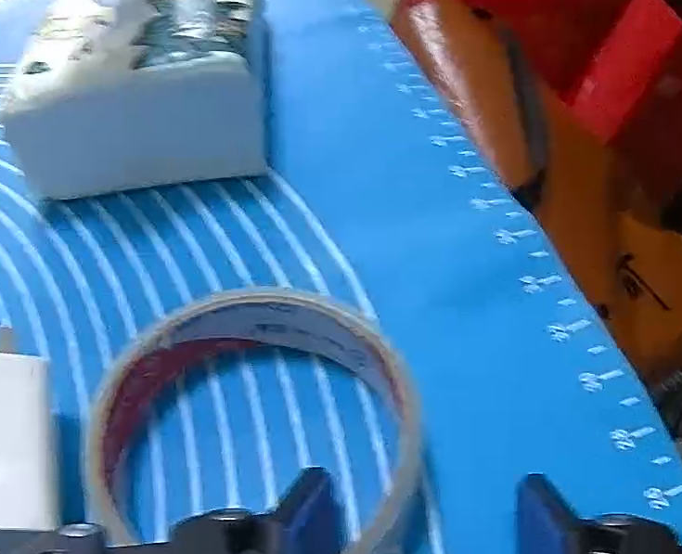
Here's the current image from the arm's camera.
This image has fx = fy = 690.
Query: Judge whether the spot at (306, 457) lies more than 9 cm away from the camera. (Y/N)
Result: Y
